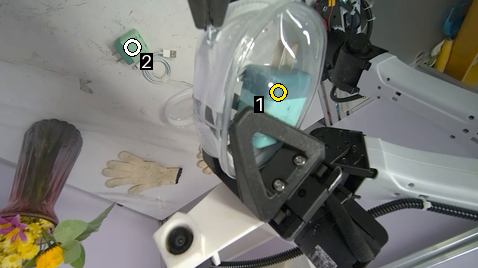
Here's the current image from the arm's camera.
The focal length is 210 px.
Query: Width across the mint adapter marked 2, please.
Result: Around 50 mm.
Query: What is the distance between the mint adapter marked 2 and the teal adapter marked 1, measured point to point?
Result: Around 332 mm.
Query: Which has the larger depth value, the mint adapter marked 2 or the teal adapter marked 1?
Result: The mint adapter.
